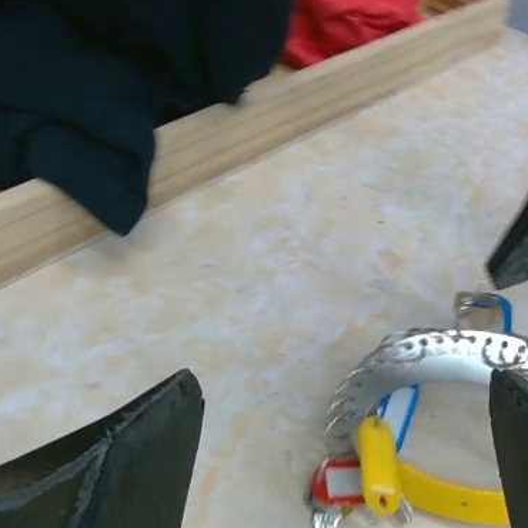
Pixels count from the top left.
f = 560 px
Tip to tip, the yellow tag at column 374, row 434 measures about 43 mm.
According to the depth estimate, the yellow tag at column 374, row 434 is 248 mm from the camera.
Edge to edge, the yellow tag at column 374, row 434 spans 16 mm.
